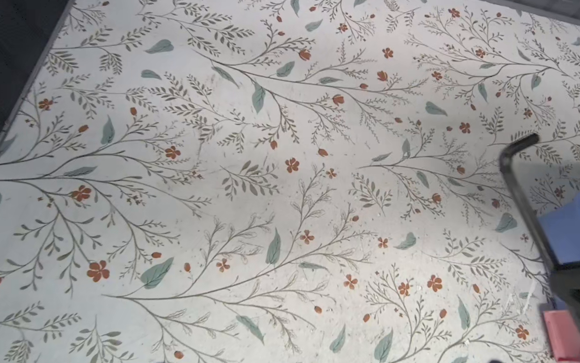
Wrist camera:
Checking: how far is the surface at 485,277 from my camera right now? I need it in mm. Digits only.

322

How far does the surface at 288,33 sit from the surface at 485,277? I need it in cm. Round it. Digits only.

37

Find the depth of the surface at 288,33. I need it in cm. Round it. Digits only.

43

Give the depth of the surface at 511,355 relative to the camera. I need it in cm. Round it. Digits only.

29

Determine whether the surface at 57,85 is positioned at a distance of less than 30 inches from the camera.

yes

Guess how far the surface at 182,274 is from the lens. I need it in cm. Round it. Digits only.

31

